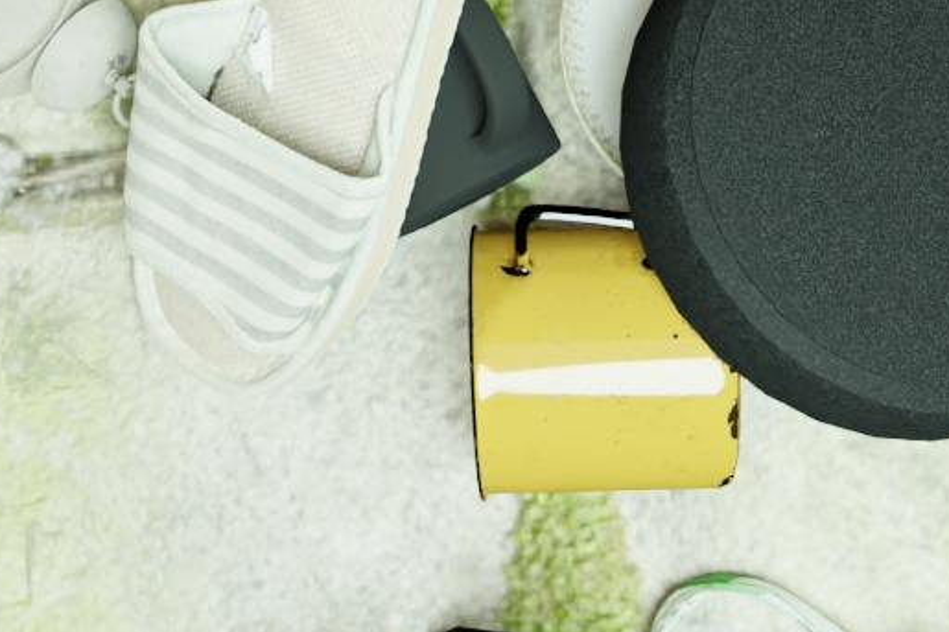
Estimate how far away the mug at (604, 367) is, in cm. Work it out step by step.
Edges: (599, 209), (599, 491)
Real span: about 10.3 cm
Apparent span = 491 - 209 = 282 px
Focal length: about 1690 px
Distance = focal length * real span / apparent span = 1690 * 10.3 / 282 = 61.7 cm
